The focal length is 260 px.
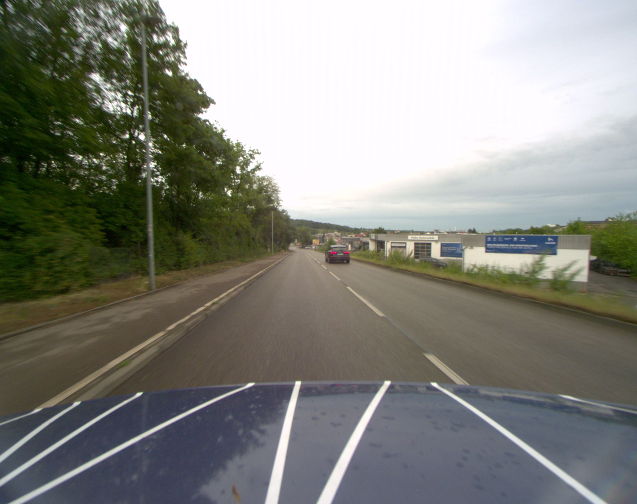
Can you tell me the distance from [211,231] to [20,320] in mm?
16745

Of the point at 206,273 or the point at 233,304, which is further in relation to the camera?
the point at 206,273

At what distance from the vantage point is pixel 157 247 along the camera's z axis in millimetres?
11398

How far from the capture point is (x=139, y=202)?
34.5 ft

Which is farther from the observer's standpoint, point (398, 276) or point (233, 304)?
point (398, 276)

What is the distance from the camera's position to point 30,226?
5.87 metres

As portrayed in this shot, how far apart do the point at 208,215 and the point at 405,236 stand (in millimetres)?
43873

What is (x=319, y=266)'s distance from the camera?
70.0ft

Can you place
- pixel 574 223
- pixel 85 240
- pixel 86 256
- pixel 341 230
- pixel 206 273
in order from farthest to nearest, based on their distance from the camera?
pixel 574 223
pixel 341 230
pixel 206 273
pixel 85 240
pixel 86 256

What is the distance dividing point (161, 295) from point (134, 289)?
1.00 meters

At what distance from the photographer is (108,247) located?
10.4m

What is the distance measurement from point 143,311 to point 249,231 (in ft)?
79.2

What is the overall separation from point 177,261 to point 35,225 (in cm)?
715

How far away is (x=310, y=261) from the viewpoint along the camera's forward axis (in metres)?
28.3

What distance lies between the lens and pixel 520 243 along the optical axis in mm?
30538

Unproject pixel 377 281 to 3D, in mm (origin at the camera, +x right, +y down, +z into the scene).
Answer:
(2610, 1332, 12296)

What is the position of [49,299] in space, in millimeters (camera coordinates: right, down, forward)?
(-6769, 1187, 6148)

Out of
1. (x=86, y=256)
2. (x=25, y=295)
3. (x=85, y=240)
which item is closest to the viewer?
(x=25, y=295)

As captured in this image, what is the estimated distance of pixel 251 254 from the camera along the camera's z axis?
33.6 meters

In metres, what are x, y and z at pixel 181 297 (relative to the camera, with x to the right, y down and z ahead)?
(-4.32, 1.41, 7.97)

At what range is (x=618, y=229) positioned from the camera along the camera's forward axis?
4586cm

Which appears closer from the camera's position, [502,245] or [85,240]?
[85,240]

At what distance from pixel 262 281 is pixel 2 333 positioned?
8849mm
